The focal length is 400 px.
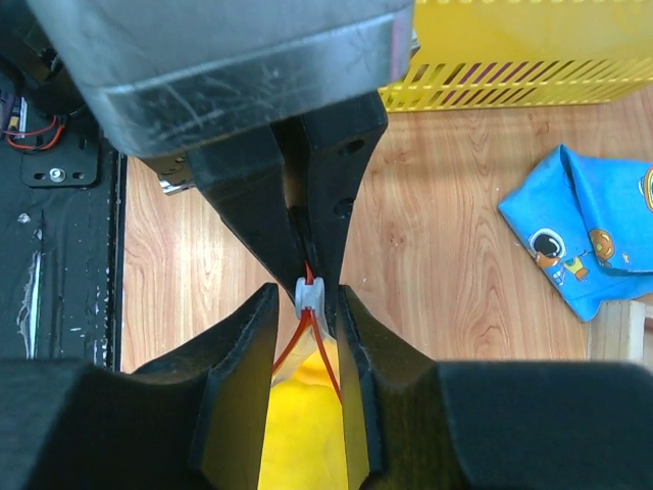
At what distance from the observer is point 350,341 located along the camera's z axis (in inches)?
3.66

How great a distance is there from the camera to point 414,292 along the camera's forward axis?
408mm

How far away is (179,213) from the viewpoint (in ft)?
1.30

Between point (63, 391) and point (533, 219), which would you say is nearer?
point (63, 391)

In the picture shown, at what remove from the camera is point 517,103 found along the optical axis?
44.1 cm

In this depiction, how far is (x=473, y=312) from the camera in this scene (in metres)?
0.41

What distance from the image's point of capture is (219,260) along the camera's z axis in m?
0.39

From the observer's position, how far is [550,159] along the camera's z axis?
42.2 centimetres

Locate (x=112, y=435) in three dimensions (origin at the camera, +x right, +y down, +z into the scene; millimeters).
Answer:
(-21, 19, 39)

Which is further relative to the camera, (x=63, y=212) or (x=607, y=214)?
(x=607, y=214)

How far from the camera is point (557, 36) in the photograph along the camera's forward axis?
1.008 feet

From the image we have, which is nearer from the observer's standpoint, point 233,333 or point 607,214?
point 233,333

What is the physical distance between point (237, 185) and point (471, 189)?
1.278 feet

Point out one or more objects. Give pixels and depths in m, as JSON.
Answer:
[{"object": "slider", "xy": [311, 294], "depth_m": 0.150}]

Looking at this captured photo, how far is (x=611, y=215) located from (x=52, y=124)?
0.58 metres

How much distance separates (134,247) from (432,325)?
307mm

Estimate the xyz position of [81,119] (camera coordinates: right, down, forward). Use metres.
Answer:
(-0.243, -0.123, 0.394)

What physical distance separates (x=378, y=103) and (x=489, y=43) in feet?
0.89
